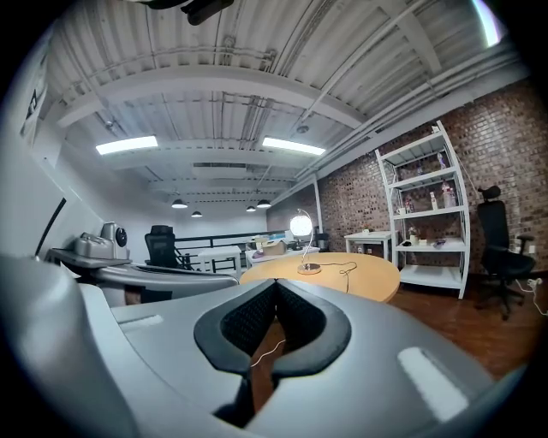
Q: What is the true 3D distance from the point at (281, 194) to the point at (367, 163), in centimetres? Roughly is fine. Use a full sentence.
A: The distance separating the point at (281, 194) and the point at (367, 163) is roughly 356 centimetres.
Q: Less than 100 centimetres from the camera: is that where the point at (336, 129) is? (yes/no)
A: No
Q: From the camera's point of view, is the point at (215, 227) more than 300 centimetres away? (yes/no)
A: Yes
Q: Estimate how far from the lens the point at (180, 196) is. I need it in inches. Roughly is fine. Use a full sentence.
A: The distance from the camera to the point at (180, 196) is 187 inches.
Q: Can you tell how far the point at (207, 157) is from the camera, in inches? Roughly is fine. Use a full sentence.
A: The distance from the camera to the point at (207, 157) is 103 inches.
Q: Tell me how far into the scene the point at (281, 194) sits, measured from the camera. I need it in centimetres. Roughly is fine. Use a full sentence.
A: The point at (281, 194) appears at a camera distance of 535 centimetres.
